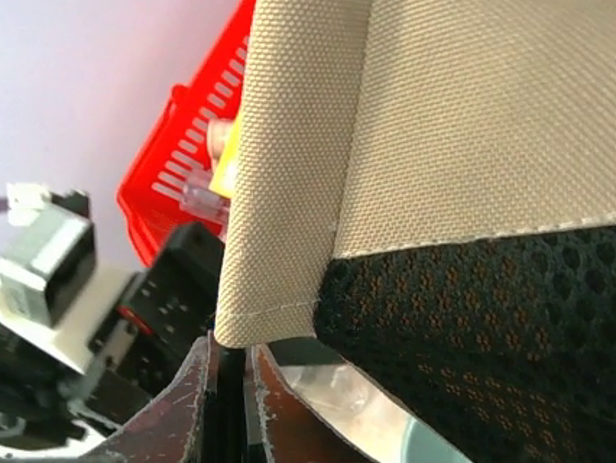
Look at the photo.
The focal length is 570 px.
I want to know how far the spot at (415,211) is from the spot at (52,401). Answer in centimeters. Roughly 27.9 cm.
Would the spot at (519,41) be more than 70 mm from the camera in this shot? Yep
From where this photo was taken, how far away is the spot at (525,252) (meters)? About 0.108 m.
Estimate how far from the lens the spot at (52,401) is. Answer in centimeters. About 30.8 cm.
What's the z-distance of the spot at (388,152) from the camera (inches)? 4.2 in, roughly.
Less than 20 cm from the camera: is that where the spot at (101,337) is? Nope
